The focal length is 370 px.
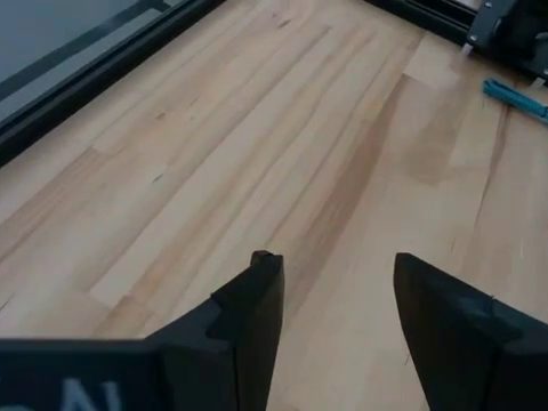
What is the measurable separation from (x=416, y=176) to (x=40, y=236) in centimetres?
34.1

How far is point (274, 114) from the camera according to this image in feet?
1.317

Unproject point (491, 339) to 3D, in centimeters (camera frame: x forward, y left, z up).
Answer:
(5.7, -3.6, -2.2)

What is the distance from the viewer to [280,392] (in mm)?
260

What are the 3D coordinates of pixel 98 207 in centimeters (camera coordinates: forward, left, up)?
(32.3, 14.5, -0.2)

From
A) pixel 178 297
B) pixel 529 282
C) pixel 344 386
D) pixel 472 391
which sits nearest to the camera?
pixel 472 391

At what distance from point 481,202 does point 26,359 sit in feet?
1.338

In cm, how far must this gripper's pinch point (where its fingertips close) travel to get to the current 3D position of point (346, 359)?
19.6

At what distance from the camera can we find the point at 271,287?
0.271ft

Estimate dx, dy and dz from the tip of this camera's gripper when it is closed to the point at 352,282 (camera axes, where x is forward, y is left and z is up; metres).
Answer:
(0.200, -0.045, -0.045)

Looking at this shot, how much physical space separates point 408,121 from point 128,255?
32.4 cm

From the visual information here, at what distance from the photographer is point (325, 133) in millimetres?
395

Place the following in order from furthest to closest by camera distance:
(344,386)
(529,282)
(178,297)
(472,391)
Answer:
(529,282), (178,297), (344,386), (472,391)

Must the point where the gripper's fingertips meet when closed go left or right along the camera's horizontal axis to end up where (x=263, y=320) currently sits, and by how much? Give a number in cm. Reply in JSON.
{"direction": "left", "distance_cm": 2.4}

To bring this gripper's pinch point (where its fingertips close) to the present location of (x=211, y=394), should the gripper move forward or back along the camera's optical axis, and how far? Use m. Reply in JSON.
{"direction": "back", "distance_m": 0.059}

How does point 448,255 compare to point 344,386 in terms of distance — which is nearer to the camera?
point 344,386

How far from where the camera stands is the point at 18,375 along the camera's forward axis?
36mm

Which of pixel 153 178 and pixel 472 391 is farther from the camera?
pixel 153 178

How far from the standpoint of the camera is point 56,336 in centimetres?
26.8

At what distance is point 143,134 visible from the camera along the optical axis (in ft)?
1.212

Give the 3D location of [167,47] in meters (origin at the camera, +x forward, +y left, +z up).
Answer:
(0.440, 0.121, 0.182)

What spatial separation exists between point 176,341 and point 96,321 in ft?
0.819

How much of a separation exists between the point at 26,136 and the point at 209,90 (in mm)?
172

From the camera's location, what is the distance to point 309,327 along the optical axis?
0.286m

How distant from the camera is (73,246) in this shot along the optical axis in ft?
0.996

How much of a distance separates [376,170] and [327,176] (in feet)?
0.178

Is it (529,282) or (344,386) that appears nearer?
(344,386)
